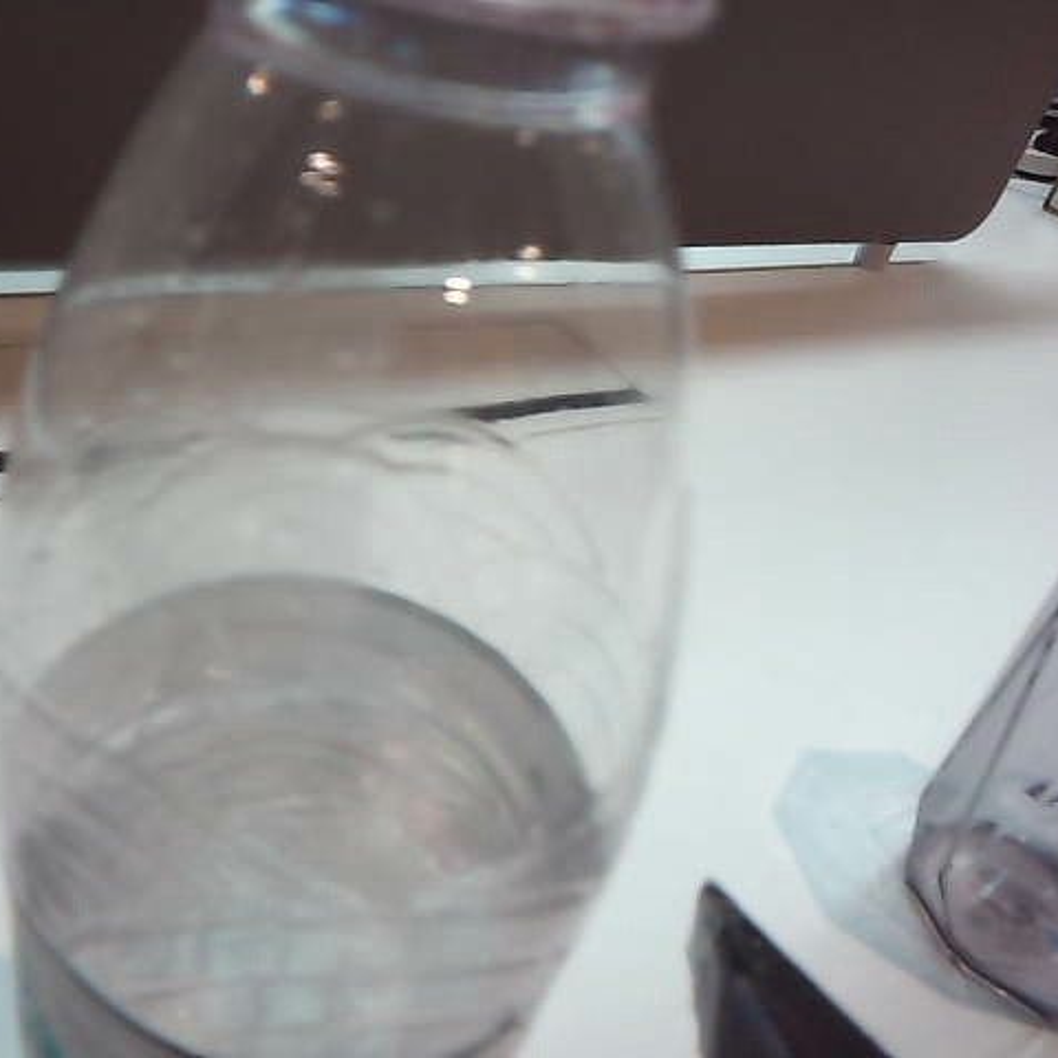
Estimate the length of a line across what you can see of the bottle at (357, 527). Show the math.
Actual size ≈ 24.9 cm
Endpoints: (3, 511), (674, 543)
Size in the image = √((674 - 3)² + (543 - 511)²) = 672 px
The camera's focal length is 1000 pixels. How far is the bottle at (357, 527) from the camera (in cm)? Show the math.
Depth = focal length · actual size / size in the image = 1000 · 24.9 / 672 = 37.1 cm
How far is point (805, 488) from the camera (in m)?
0.45
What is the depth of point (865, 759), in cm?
31.7
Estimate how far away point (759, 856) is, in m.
0.28
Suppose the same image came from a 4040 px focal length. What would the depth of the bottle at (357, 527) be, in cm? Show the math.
Depth = focal length · actual size / size in the image = 4040 · 24.9 / 672 = 149.7 cm
